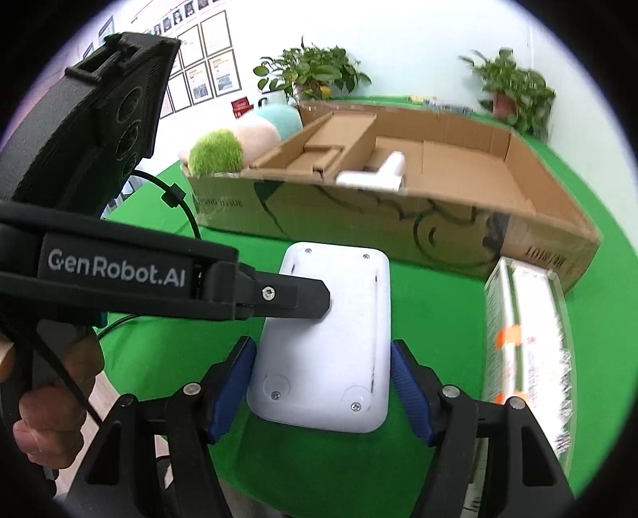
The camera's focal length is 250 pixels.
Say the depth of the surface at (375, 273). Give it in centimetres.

13.8

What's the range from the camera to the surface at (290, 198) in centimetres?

19.7

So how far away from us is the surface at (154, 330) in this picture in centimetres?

18.6

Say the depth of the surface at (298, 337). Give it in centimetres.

11.8

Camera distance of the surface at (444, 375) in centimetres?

13.9

